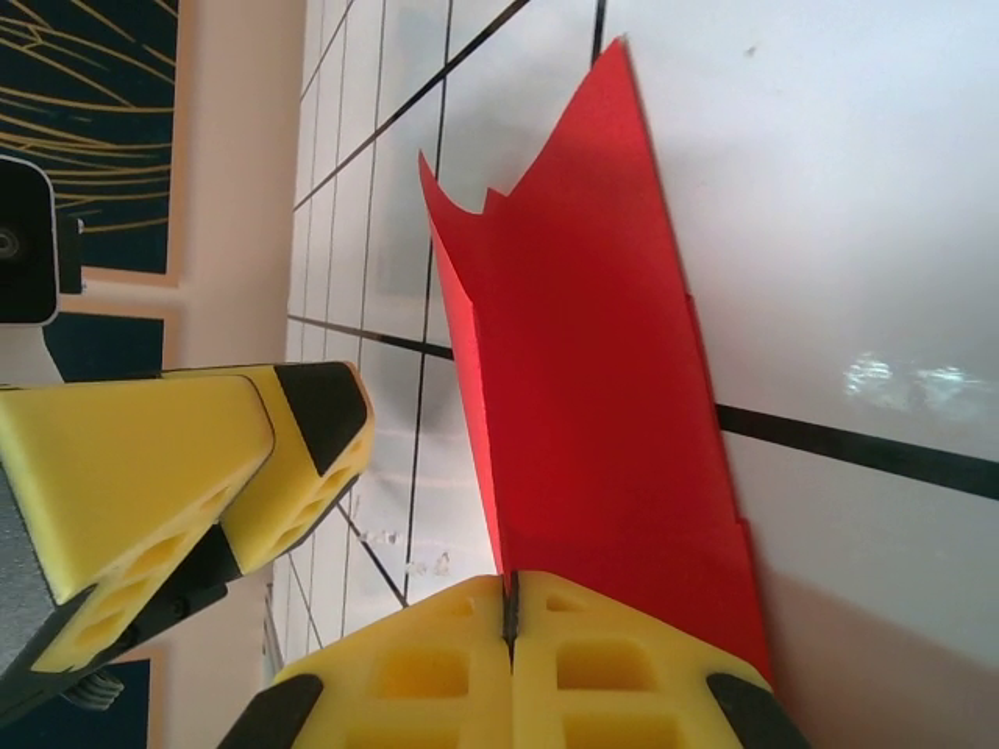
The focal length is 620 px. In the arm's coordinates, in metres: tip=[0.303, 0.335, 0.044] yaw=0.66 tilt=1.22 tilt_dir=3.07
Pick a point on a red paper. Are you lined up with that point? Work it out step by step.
Red paper: pixel (609, 495)
Spot straight below the gripper: (658, 595)
Offset right in the picture ≈ -0.009 m
Offset up in the picture ≈ 0.017 m
Picture right, in the arm's axes = (cos(yaw), sin(yaw)) = (cos(0.66), sin(0.66)) = (0.790, 0.613)
Picture up, in the arm's axes = (-sin(yaw), cos(yaw)) = (-0.613, 0.790)
Move = offset right × picture right + offset up × picture up = -0.009 × (0.790, 0.613) + 0.017 × (-0.613, 0.790) = (-0.018, 0.008) m
Goal = tip + move = (0.303, 0.335) + (-0.018, 0.008) = (0.285, 0.343) m
Distance to move = √((-0.018)² + 0.008²) = 0.01970 m
Lined up (within 0.02 m)? 0.01970 < 0.02, so yes
